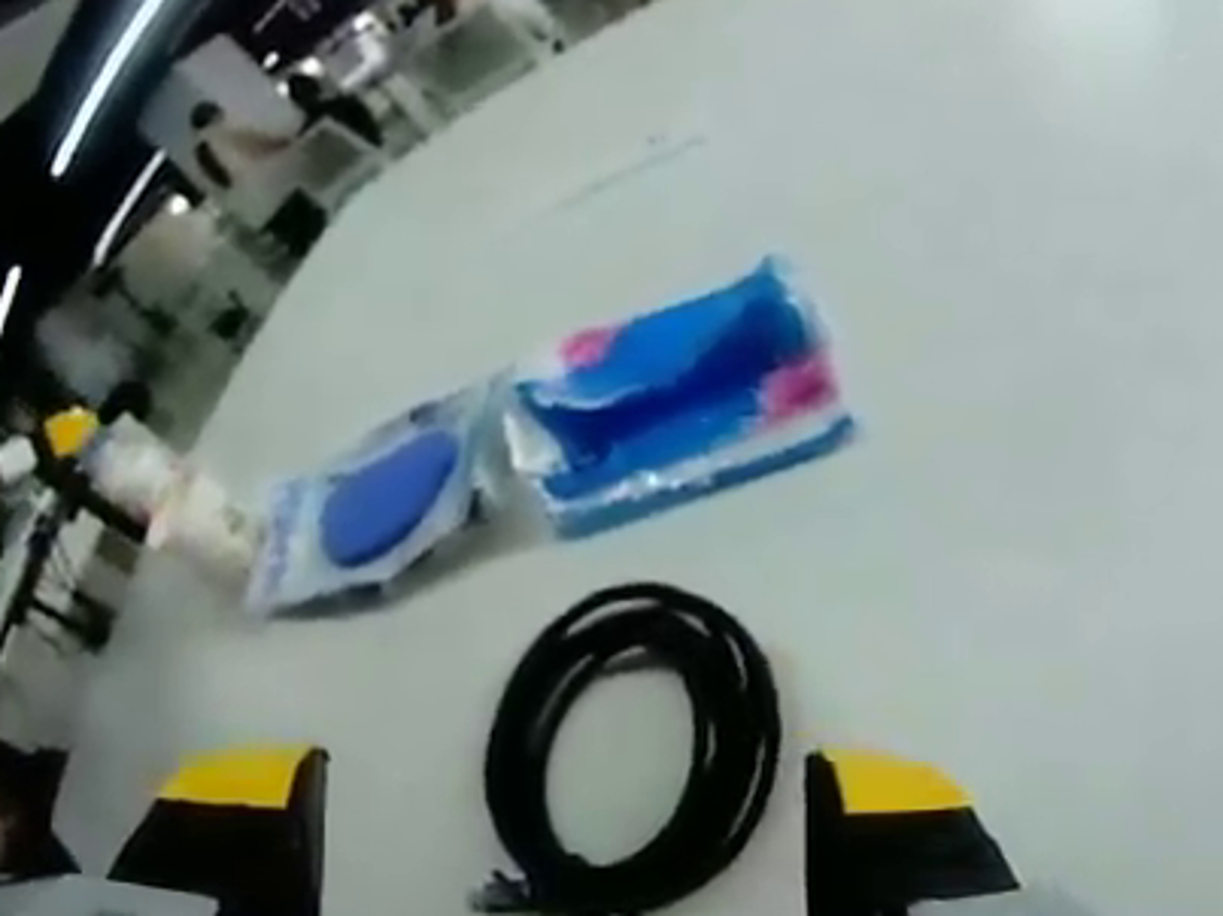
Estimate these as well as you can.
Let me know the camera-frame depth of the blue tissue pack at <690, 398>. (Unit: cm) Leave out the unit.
25.0
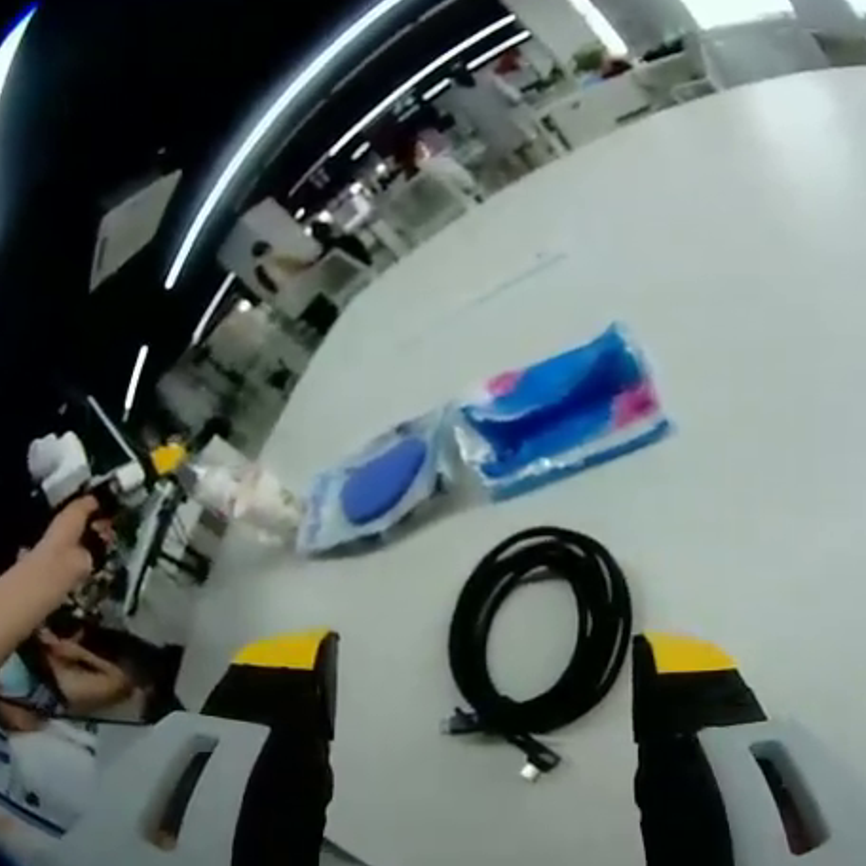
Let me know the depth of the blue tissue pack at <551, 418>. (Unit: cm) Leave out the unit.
25.7
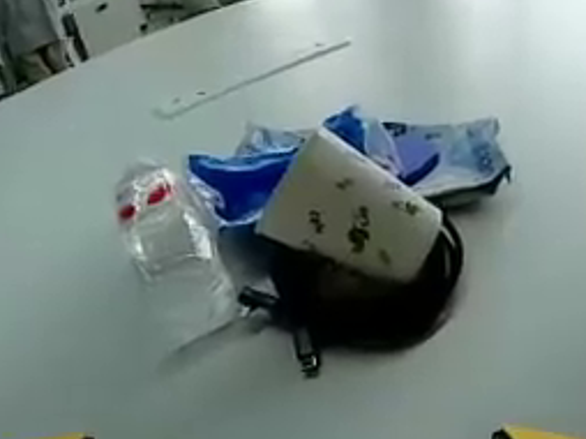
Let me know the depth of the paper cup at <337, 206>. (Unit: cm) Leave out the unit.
23.1
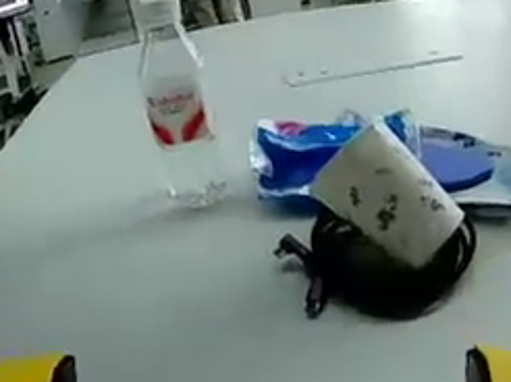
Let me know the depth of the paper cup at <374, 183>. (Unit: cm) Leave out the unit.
24.3
